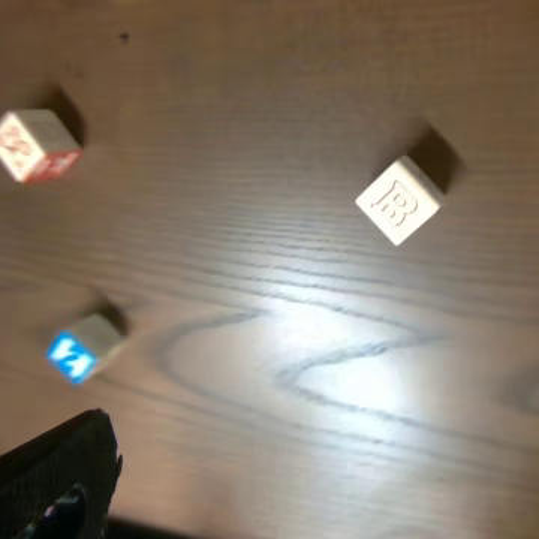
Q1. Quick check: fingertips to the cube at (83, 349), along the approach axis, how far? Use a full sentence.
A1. Ignoring sideways offset, the cube at (83, 349) is ahead of the fingertips along the gripper's axis by 18.9 cm.

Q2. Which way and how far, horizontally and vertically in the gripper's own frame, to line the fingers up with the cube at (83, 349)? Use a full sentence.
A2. The sideways and vertical offset from the gripper's axis to the cube at (83, 349) is 16.9 cm to the left and 10.7 cm down.

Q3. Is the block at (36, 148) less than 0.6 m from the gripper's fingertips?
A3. yep

